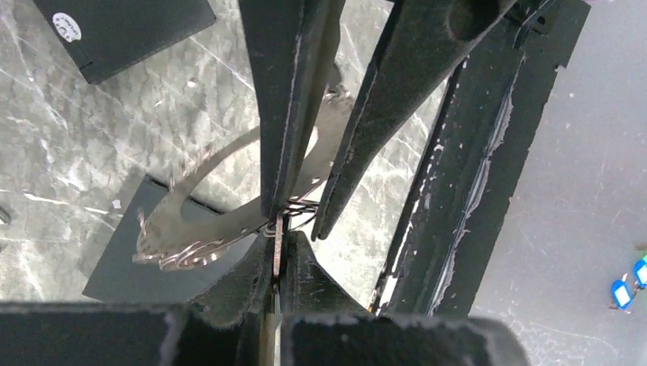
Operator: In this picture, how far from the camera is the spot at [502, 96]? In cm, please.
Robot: 40.5cm
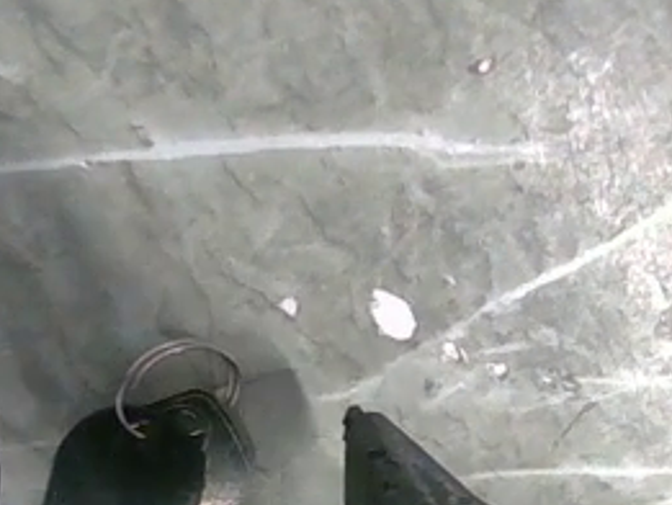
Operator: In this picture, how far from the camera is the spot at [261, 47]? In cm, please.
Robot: 15.7cm
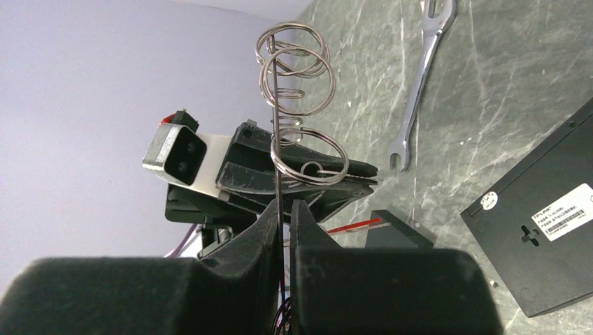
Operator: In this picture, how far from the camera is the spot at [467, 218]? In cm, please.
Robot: 29.4cm
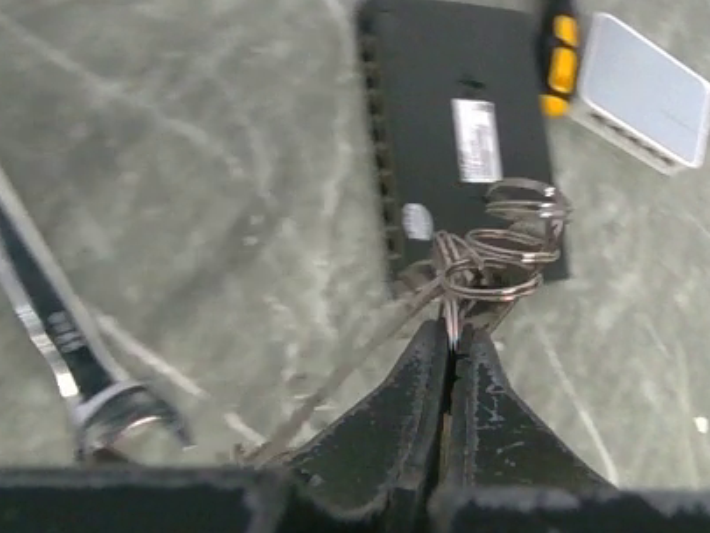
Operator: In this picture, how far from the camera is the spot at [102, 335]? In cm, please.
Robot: 34.5cm
